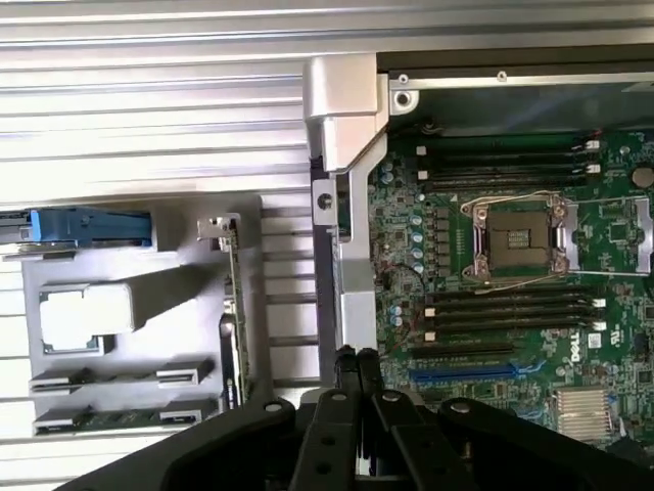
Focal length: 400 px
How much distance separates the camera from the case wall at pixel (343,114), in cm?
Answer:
20.1 cm
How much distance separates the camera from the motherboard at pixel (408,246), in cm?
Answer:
35.2 cm
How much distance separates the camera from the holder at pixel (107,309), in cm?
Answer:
22.4 cm
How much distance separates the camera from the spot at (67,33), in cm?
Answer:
36.2 cm
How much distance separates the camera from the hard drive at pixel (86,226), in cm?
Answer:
23.7 cm
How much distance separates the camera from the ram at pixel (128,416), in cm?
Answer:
36.3 cm
